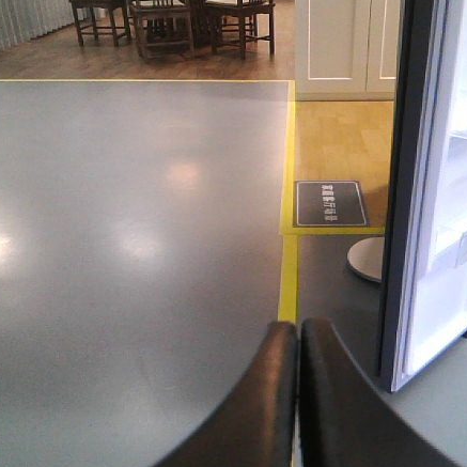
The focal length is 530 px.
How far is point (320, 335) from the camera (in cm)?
11.2
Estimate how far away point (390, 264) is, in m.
1.111
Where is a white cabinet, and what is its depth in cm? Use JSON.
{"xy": [347, 40], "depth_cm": 363.1}
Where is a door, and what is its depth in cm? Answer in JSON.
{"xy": [438, 184], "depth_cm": 98.9}
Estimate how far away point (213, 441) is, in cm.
7.4
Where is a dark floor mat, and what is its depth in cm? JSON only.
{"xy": [330, 201], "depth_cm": 225.6}
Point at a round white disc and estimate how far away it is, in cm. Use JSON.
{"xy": [366, 260], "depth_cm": 178.1}
